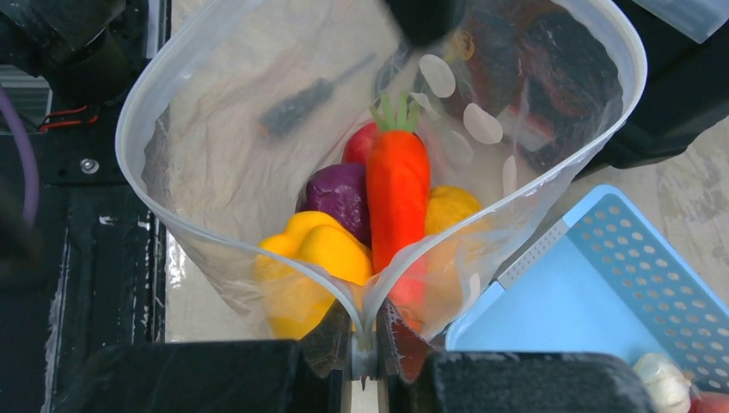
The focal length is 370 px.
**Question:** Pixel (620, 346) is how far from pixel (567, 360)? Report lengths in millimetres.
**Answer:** Estimated: 418 millimetres.

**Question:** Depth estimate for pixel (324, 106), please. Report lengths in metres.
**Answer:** 0.240 metres, roughly.

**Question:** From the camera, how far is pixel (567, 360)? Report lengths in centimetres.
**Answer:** Maybe 3.3 centimetres.

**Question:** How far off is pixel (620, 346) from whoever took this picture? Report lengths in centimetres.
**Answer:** That's 36.3 centimetres.

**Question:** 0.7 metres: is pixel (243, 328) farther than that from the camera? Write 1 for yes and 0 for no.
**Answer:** 0

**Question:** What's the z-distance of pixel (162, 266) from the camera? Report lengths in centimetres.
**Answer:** Estimated at 31.4 centimetres.

